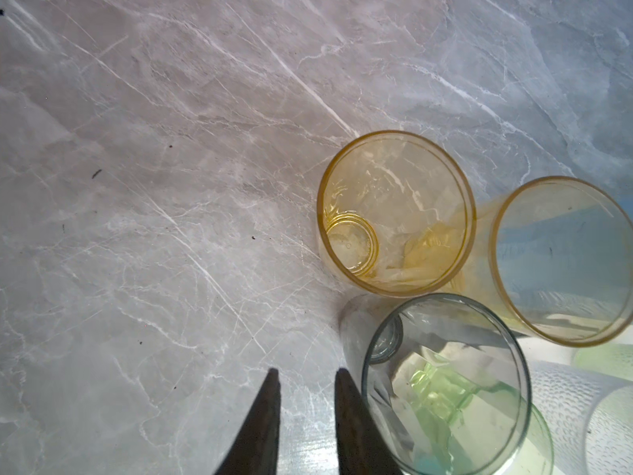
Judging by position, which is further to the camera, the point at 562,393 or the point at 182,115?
the point at 182,115

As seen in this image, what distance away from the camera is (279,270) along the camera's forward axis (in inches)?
10.57

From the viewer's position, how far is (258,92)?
0.29 m

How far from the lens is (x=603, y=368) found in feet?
0.88

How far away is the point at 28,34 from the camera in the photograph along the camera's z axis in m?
0.28

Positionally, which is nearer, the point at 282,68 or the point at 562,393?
the point at 562,393

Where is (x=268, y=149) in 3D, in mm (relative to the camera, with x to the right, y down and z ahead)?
(-52, -89, 283)

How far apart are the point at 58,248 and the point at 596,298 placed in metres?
0.42

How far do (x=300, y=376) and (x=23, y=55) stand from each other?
1.426ft

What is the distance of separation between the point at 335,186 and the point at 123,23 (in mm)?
336

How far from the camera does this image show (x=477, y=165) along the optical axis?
298mm

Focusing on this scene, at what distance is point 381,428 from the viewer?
0.636 feet

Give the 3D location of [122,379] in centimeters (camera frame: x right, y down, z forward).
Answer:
(-18.2, 12.4, 24.6)

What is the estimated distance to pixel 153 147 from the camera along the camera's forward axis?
0.900 ft

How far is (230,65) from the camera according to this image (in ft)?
0.96

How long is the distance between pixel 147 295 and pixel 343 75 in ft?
0.99

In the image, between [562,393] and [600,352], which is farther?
[600,352]

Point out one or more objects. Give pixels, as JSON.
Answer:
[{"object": "yellow glass", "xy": [394, 212]}, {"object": "grey glass", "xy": [446, 382]}]
